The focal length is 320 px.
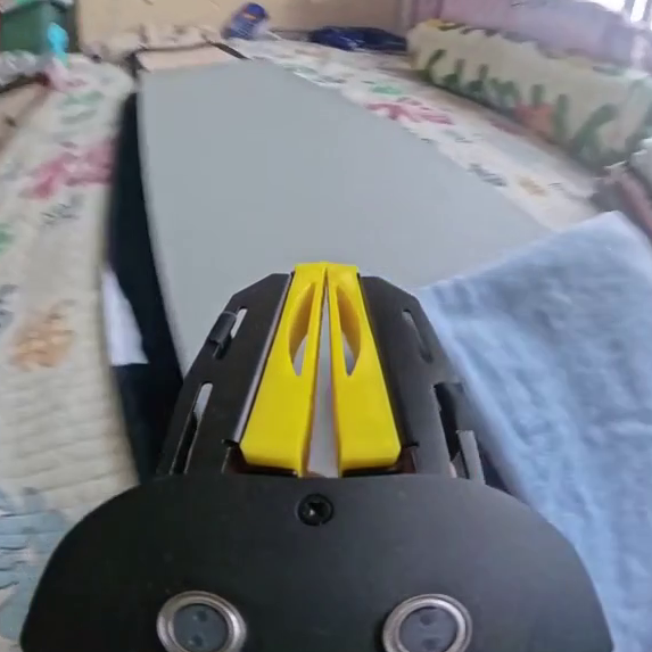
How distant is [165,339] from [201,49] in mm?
1319

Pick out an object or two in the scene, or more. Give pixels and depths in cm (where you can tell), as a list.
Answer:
- grey board [286, 180]: 33.9 cm
- blue hoodie [593, 407]

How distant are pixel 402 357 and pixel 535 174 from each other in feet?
2.009

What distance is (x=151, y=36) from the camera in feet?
2.850

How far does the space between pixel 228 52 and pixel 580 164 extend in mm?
1243

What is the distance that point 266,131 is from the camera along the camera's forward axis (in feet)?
1.389

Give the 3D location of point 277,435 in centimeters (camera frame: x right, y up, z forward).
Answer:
(-1.1, -2.5, 7.0)

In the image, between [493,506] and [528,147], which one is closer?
[493,506]

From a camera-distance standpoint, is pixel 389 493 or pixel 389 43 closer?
pixel 389 493

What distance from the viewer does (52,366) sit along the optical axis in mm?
189

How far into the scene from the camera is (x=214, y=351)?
0.284 feet

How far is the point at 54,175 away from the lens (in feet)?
1.093

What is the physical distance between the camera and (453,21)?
0.800 metres

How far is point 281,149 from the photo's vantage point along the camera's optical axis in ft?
1.277

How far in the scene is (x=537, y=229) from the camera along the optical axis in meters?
0.334

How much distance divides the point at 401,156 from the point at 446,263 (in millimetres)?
227

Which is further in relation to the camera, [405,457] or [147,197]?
[147,197]

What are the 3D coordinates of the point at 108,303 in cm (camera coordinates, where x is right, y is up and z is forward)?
(-17.3, 1.1, 22.2)
